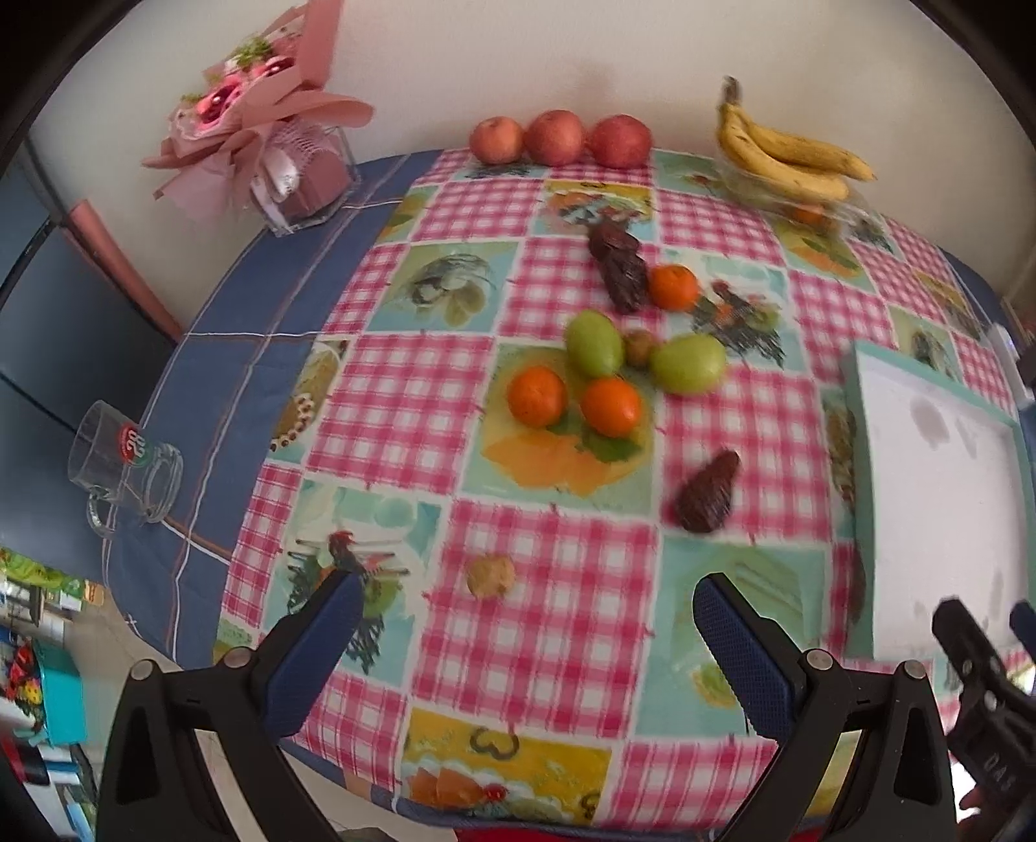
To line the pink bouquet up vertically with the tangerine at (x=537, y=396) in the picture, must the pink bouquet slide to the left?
No.
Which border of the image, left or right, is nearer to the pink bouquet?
Left.
